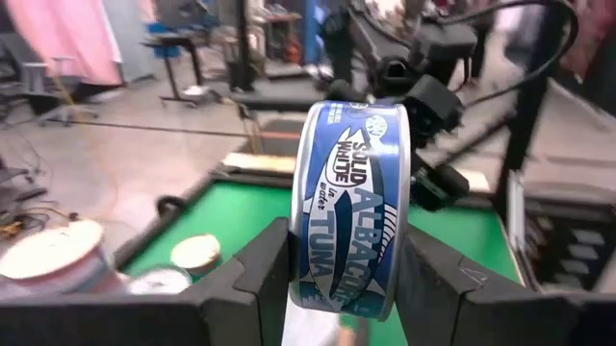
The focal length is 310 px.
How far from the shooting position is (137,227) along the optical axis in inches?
82.97

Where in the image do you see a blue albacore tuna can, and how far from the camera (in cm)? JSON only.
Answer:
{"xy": [350, 207], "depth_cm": 8.8}

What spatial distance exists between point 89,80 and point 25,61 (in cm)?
93.4

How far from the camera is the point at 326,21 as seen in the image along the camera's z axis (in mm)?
593

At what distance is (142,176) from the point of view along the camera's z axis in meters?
2.71

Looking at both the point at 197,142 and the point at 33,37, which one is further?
the point at 33,37

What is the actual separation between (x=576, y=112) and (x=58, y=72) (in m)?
6.51

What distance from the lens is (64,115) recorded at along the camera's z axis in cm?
405.5

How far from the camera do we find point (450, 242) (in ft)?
2.01

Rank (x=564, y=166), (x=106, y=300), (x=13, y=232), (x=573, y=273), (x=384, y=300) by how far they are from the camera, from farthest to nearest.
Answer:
(x=564, y=166), (x=13, y=232), (x=573, y=273), (x=384, y=300), (x=106, y=300)

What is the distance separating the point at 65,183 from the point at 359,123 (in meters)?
3.37

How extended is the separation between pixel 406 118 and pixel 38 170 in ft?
12.41

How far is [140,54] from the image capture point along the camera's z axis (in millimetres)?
4986

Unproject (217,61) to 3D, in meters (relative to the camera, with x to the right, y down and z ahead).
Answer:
(-1.473, -1.790, 4.877)

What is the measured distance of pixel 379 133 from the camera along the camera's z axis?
94 millimetres

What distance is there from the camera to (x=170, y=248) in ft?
2.13

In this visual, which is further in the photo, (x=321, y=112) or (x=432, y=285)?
(x=321, y=112)

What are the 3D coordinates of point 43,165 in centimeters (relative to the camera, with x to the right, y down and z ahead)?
(-261.1, -9.7, 301.2)
